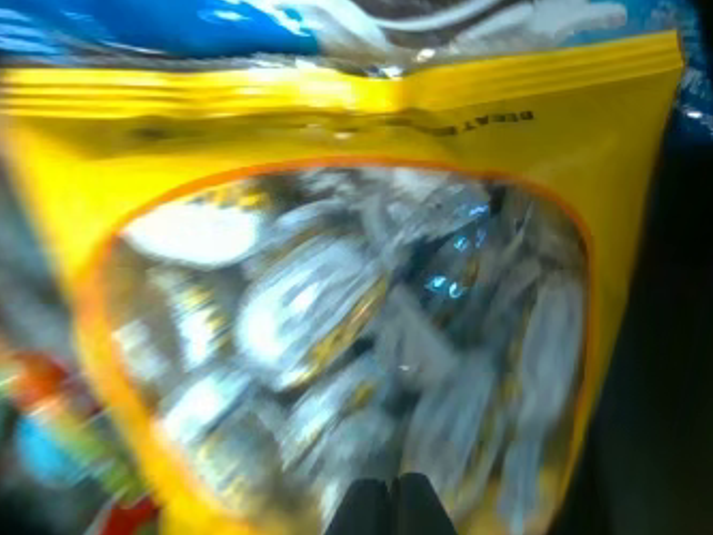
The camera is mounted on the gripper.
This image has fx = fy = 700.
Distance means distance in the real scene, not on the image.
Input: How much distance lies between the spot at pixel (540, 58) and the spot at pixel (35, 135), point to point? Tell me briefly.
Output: approx 8.4 cm
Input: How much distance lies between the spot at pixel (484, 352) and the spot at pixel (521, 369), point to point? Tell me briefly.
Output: approx 0.7 cm
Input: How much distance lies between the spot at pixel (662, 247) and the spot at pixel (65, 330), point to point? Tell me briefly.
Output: approx 12.8 cm
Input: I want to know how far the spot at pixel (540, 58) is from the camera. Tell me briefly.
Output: Looks like 11.3 cm.
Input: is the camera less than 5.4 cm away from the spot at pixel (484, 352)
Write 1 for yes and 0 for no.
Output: 0
